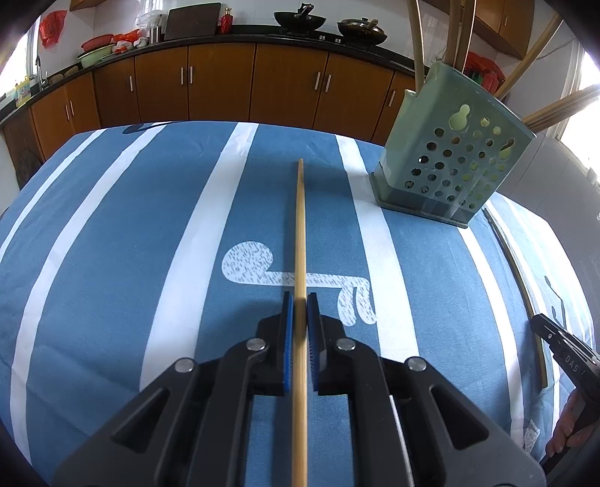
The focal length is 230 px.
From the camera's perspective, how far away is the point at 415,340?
12.7 cm

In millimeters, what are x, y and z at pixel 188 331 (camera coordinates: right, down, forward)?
(-61, 48, 109)

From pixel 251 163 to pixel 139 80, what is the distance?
1.446 metres

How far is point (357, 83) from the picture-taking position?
1.016 meters

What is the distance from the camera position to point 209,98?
3.477ft

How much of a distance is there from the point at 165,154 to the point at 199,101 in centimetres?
121.1

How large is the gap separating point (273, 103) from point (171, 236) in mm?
1260

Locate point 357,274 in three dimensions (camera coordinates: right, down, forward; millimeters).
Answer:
(40, 21, 154)

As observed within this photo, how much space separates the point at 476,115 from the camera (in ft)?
0.389

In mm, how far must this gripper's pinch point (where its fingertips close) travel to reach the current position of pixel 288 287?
13

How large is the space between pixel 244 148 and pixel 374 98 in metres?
1.228

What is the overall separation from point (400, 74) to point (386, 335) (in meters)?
1.398

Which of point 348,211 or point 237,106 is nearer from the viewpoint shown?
point 348,211

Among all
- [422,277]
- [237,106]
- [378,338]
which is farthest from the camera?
[237,106]

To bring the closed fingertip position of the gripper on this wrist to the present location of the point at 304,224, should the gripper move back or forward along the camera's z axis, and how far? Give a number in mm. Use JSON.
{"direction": "forward", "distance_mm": 38}

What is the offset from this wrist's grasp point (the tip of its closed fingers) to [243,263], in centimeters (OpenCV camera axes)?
(-3.6, -2.3, 1.3)

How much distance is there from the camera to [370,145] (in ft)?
0.963

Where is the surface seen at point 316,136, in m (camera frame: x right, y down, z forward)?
(0.023, -0.141, 0.278)

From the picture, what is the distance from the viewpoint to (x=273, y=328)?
0.088 m

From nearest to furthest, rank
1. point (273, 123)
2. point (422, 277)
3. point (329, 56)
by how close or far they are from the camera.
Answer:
point (422, 277)
point (329, 56)
point (273, 123)

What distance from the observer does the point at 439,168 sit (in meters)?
0.169

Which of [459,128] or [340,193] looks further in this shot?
[340,193]

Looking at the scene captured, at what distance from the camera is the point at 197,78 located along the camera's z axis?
0.949 m

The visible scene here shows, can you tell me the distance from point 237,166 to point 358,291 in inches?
6.21

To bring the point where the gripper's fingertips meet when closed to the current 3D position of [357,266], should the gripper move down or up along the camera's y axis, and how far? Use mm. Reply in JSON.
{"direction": "up", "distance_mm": 19}

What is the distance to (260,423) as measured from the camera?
0.086 meters

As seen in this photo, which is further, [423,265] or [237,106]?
[237,106]
